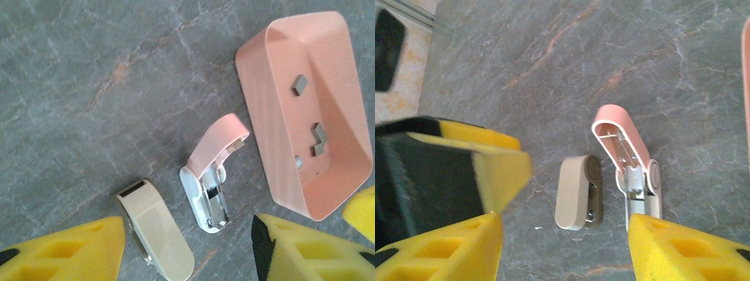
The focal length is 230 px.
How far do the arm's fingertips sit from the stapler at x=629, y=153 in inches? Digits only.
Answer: 3.7
